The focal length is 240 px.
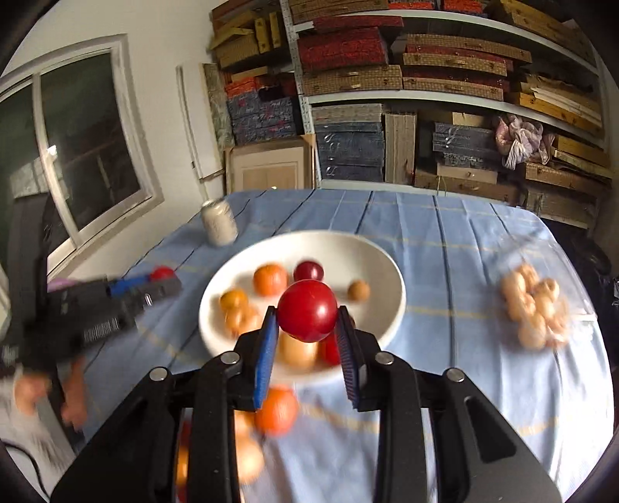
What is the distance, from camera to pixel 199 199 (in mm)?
1461

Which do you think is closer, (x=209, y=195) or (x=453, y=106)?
(x=453, y=106)

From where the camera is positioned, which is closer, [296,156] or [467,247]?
[467,247]

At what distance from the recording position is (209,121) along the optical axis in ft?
4.394

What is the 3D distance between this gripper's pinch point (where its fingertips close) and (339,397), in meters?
0.128

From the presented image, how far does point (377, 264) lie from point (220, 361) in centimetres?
27.7

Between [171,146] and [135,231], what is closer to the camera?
[135,231]

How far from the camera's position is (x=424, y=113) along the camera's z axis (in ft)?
3.308

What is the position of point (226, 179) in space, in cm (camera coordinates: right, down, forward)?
(-58.6, -55.2, 161.9)

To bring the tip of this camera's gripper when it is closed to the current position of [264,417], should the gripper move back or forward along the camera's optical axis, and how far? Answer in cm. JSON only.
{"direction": "forward", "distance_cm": 3.2}

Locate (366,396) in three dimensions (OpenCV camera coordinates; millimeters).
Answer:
(19, 43, 62)

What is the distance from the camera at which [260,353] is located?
79 mm

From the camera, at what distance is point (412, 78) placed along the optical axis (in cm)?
83.1

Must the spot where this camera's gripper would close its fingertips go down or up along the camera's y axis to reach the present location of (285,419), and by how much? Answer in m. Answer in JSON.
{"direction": "down", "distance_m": 0.100}

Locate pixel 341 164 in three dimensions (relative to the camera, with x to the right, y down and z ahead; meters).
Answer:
(0.208, -0.530, 1.312)

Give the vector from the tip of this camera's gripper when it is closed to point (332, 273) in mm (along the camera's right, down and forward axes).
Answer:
(38, -9, 215)

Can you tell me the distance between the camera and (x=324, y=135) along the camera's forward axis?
124.8 cm

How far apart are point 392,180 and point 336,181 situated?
0.337 metres

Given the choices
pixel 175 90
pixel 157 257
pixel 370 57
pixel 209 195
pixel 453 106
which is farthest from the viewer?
pixel 209 195

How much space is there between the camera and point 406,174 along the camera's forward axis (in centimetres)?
118.7

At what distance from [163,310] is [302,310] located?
341mm

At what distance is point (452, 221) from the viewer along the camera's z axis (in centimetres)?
42.7

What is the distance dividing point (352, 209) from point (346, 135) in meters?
0.878

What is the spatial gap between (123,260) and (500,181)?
2063 millimetres

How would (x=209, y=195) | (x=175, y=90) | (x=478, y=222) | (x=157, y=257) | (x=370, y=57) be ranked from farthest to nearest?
1. (x=209, y=195)
2. (x=175, y=90)
3. (x=370, y=57)
4. (x=157, y=257)
5. (x=478, y=222)

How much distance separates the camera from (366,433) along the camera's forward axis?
0.163 metres

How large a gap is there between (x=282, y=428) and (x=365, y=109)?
1.341 meters
